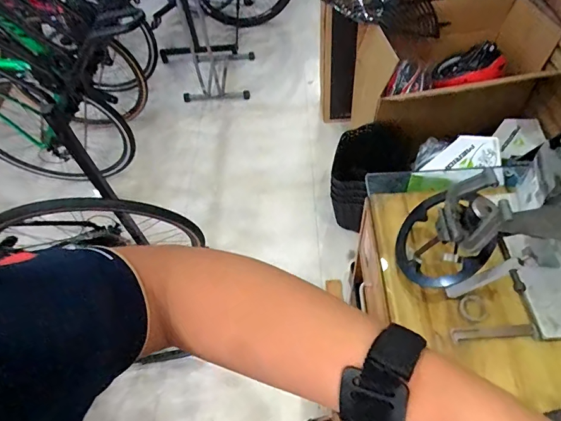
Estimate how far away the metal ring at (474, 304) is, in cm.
65.6
